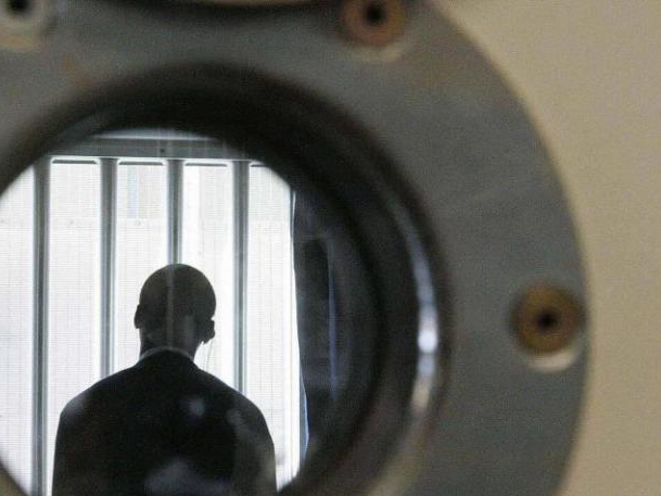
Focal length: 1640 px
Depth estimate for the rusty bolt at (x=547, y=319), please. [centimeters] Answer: Roughly 23.3cm from the viewpoint.
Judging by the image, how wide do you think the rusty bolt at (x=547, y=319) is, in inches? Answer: I'd estimate 0.4in.
